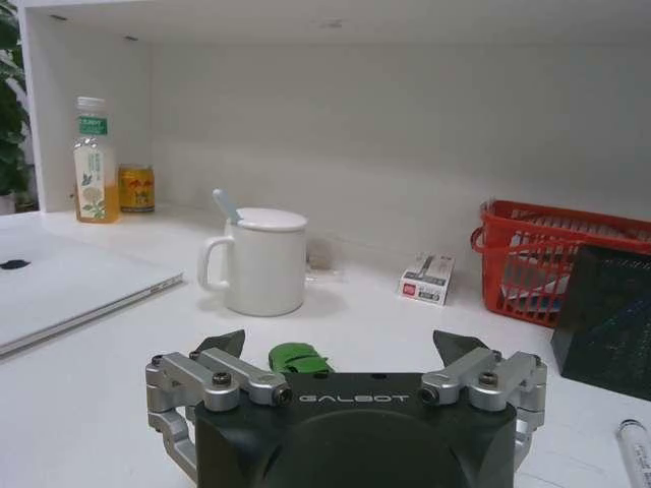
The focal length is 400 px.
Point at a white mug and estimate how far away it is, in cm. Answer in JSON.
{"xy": [262, 273], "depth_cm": 39.5}
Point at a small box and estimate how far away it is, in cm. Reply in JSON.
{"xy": [425, 279], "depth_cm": 49.6}
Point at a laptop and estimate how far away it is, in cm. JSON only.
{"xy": [59, 282], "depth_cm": 40.9}
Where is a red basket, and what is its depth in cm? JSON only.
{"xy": [530, 244], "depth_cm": 41.2}
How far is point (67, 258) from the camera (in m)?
0.47
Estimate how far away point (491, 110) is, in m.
0.57
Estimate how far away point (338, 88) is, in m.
0.66
